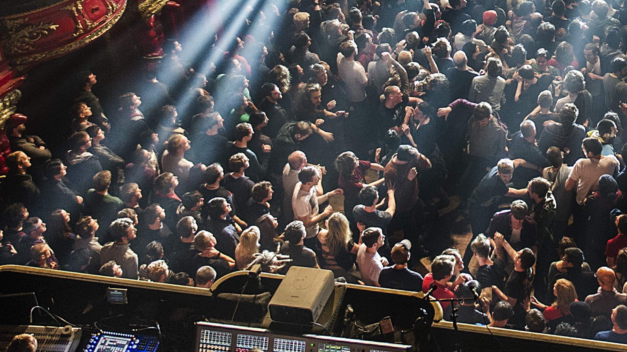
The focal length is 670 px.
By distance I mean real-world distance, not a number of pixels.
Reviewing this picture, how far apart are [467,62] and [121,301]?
6.30 m

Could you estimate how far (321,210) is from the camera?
7784mm

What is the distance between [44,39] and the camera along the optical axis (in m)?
8.05

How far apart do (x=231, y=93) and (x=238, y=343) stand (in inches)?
181

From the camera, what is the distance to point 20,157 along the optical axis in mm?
7613

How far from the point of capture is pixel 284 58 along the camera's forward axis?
36.4 ft

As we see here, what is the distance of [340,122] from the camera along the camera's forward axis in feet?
31.1

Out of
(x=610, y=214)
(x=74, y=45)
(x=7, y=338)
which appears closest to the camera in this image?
(x=7, y=338)

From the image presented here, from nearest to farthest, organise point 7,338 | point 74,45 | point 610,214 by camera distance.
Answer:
1. point 7,338
2. point 610,214
3. point 74,45

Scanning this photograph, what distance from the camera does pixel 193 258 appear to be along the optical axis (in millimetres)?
6581

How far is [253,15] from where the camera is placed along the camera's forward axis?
13.0m

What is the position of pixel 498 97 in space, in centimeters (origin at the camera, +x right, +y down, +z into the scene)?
(251, -106, 900)

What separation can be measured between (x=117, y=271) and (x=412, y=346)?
295 centimetres

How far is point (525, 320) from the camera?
245 inches

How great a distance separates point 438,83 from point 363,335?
4.55m

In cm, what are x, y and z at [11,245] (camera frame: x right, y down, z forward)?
(-308, 71, 684)

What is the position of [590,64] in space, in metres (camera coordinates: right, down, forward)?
(4.08, -1.65, 9.73)

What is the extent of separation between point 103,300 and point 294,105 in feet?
14.4

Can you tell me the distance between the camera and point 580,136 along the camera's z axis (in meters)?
7.94

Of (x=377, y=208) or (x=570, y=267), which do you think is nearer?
(x=570, y=267)

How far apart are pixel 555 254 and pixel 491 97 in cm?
277

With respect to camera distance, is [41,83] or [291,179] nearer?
[291,179]

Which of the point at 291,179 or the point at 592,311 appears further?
the point at 291,179
